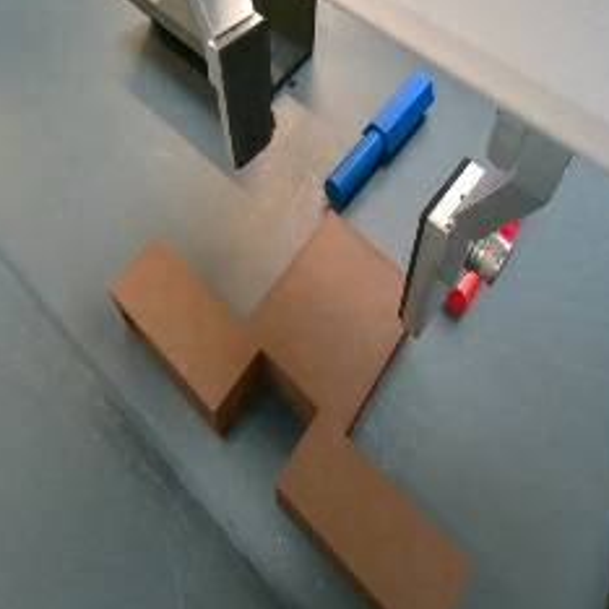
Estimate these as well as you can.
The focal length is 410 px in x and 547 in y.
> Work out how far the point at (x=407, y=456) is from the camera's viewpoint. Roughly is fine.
20 centimeters
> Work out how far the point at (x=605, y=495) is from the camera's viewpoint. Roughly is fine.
20 centimeters
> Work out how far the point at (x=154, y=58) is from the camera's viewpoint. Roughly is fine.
30 centimeters
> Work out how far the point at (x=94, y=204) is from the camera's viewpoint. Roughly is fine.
25 centimeters
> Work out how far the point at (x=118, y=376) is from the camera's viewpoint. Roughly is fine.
21 centimeters
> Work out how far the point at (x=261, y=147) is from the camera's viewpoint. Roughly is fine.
17 centimeters
